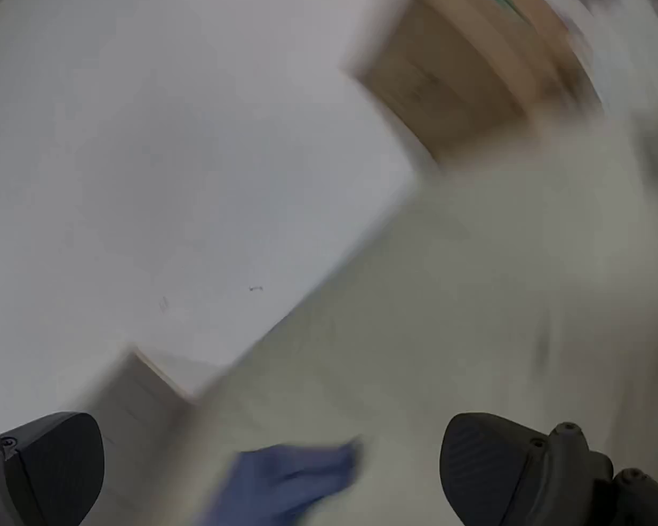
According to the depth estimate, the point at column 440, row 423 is 370 millimetres from the camera.
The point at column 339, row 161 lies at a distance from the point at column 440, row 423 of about 995 millimetres.
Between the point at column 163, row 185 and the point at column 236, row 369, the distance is 786 millimetres.
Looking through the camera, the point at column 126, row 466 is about 596 millimetres away.
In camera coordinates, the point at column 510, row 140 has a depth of 822 millimetres.
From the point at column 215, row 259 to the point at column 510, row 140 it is 1138 millimetres.
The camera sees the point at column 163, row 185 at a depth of 1050 millimetres.
